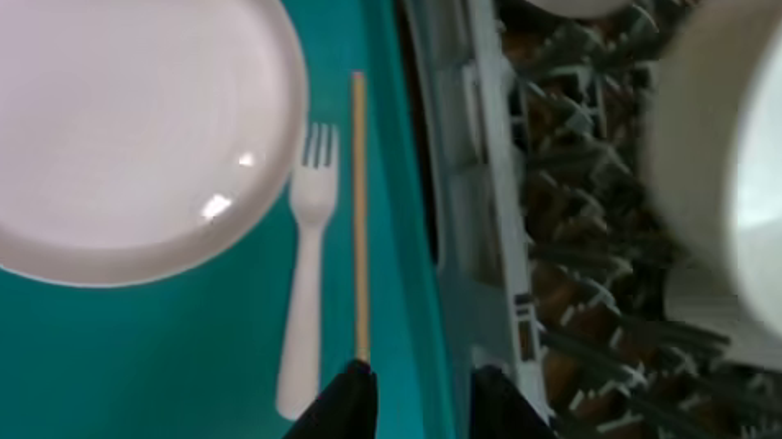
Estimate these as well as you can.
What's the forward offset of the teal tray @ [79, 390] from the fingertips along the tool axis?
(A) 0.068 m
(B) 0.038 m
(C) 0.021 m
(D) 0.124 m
D
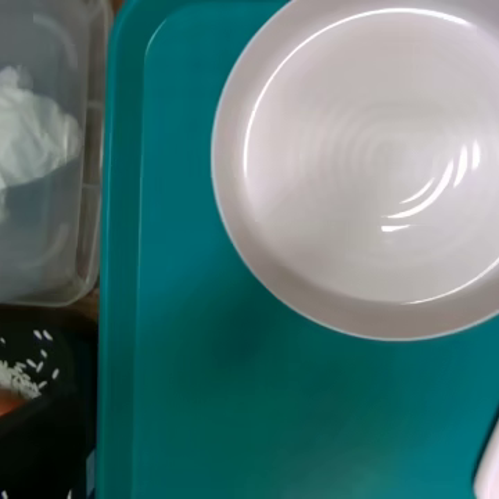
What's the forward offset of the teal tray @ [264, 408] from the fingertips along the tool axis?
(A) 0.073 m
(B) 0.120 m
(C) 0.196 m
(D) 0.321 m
B
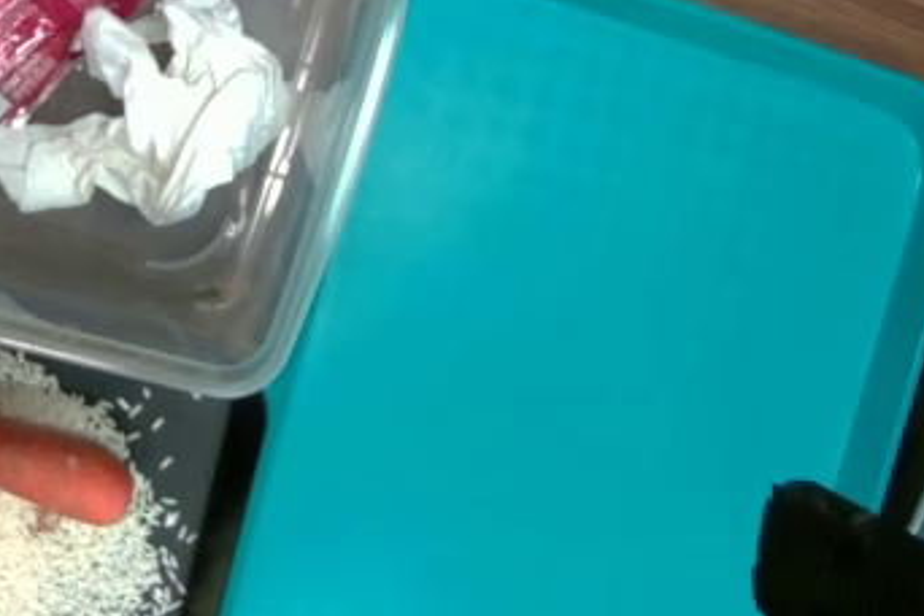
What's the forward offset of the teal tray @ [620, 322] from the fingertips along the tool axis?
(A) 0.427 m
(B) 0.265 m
B
